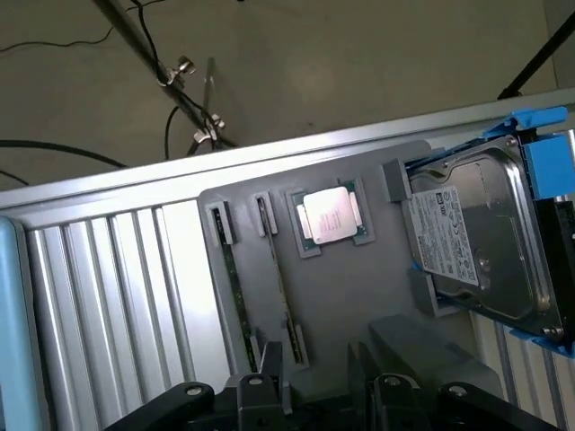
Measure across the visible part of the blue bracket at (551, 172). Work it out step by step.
True size ≈ 2.8 cm
Edge pixels: (543, 135), (557, 196)
Size in the image = √((557 - 543)² + (196 - 135)²) = 63 px
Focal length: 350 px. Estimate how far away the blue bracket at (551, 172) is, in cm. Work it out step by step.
Distance = focal length · true size / size in the image = 350 · 2.8 / 63 = 15.6 cm
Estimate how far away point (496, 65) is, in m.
1.23
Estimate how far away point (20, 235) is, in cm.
28.0
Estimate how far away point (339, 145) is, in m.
0.32
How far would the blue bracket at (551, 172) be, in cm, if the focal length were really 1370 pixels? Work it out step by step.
Distance = focal length · true size / size in the image = 1370 · 2.8 / 63 = 60.9 cm
